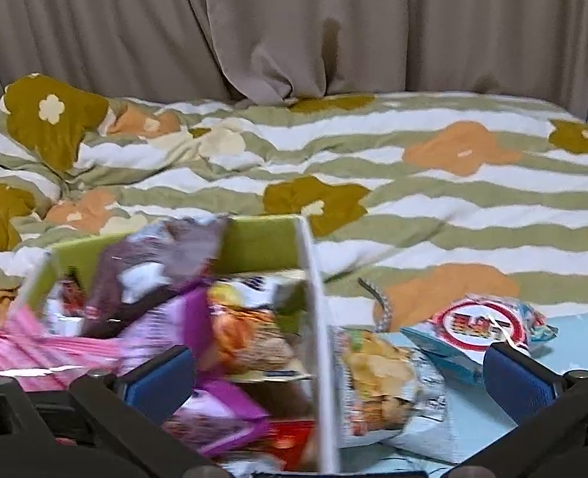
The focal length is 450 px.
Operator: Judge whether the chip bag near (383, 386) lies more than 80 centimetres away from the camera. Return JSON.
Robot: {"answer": false}
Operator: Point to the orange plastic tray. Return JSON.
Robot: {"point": null}
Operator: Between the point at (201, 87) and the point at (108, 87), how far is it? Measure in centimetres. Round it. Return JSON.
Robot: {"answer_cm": 35}
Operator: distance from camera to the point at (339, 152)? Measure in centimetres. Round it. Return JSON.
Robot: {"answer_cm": 105}
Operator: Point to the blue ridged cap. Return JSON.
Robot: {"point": null}
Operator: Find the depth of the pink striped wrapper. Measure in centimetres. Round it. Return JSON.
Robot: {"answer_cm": 22}
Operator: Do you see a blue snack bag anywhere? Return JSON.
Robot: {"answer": true}
